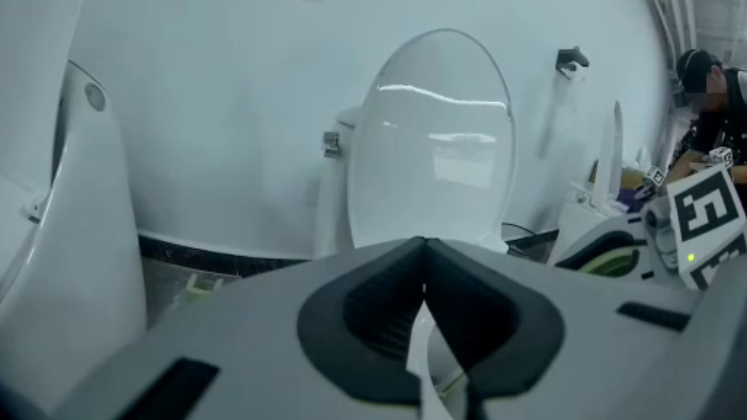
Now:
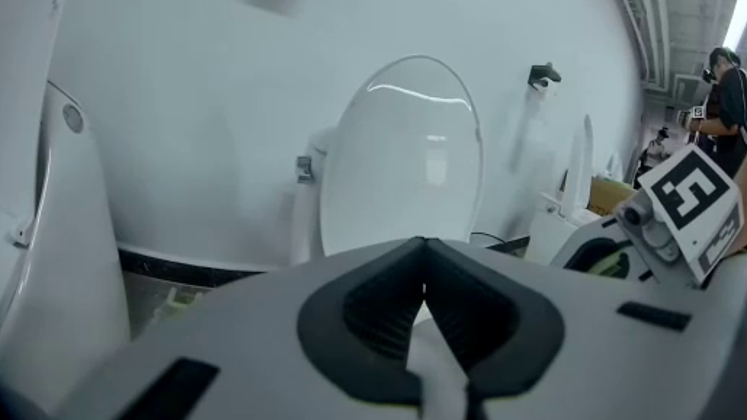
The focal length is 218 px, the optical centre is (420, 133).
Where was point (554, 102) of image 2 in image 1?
[583, 87]
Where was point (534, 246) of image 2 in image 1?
[563, 238]
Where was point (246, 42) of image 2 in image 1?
[269, 28]
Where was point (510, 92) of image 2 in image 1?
[539, 75]
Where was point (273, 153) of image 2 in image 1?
[298, 138]
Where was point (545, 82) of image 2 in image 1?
[573, 66]
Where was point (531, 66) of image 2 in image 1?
[558, 50]
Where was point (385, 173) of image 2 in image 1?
[414, 152]
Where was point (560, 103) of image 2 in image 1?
[588, 89]
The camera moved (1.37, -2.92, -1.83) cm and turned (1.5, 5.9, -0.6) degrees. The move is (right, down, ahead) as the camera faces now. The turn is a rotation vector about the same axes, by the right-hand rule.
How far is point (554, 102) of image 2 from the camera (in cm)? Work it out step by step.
Match in image 1: (583, 87)
Lens distortion: too large to triangulate
Depth ≈ 119.4 cm
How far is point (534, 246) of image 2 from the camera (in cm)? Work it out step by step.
Match in image 1: (563, 238)
Lens distortion: too large to triangulate
Depth ≈ 99.8 cm
